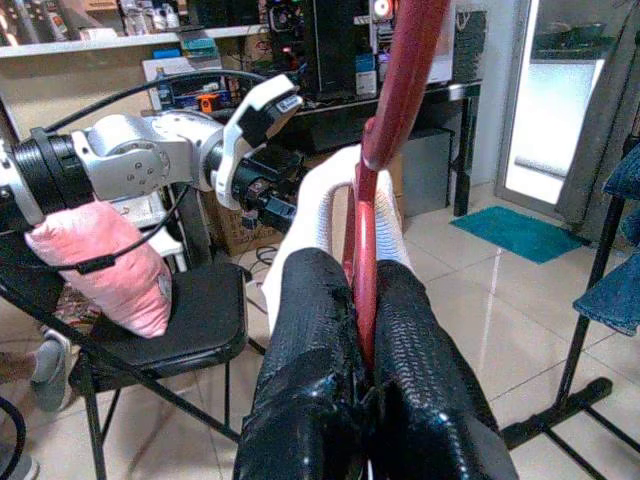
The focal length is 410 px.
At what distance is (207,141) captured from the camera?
366 millimetres

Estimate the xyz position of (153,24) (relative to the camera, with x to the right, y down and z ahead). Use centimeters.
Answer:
(-69.6, -86.2, 164.5)

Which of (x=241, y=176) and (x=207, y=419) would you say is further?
(x=207, y=419)

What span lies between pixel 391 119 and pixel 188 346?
92.8 cm

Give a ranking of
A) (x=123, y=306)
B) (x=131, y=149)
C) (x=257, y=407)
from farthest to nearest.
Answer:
1. (x=123, y=306)
2. (x=131, y=149)
3. (x=257, y=407)

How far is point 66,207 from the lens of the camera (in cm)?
33.8

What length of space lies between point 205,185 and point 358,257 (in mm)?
339

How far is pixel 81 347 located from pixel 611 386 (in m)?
1.314

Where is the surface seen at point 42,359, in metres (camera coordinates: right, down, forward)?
(-0.830, 0.370, 1.182)

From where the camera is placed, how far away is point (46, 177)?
0.314 metres

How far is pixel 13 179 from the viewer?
304mm

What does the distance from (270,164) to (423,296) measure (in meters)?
0.288

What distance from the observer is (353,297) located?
7.3 cm

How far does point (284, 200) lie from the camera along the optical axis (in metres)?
0.347

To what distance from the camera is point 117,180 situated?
339 millimetres

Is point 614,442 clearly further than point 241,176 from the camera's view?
Yes

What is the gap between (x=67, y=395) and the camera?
1225mm
